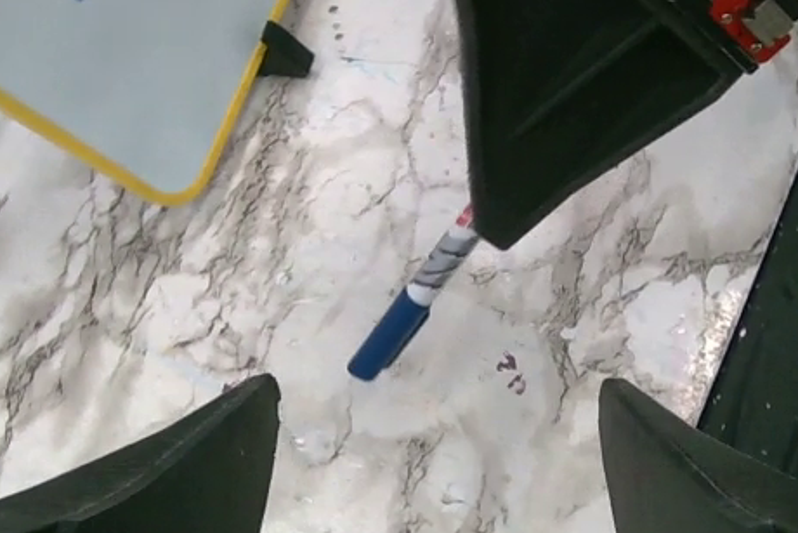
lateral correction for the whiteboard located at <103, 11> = Left.
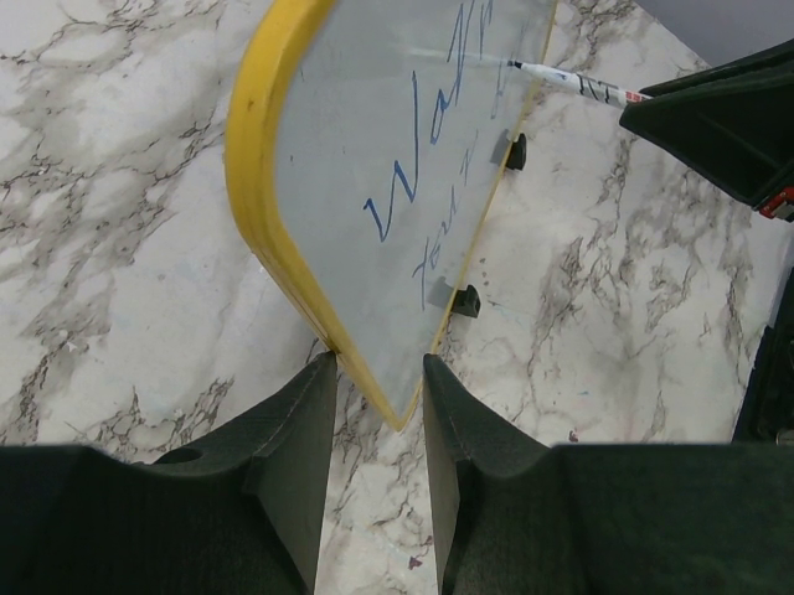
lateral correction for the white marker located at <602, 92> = Right.
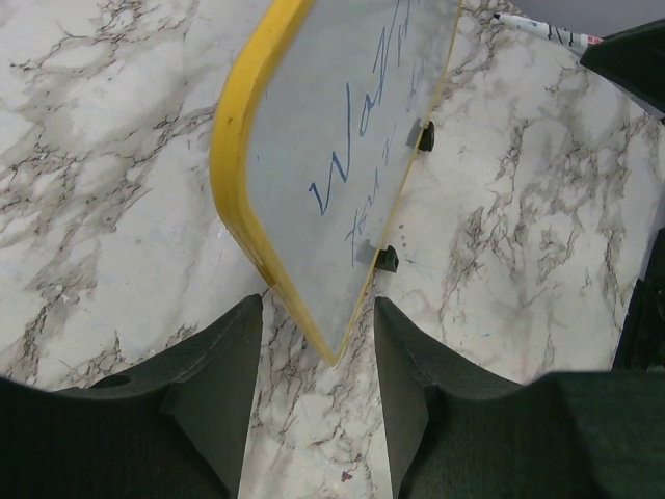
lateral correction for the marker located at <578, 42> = Right.
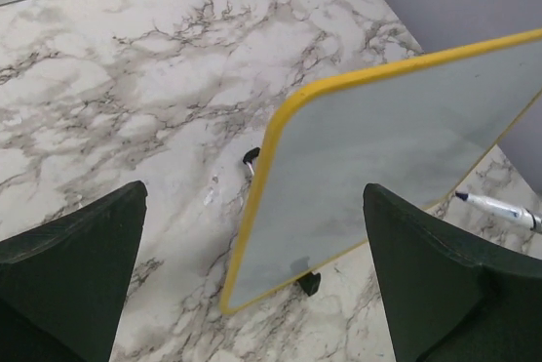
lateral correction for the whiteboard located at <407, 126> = Right.
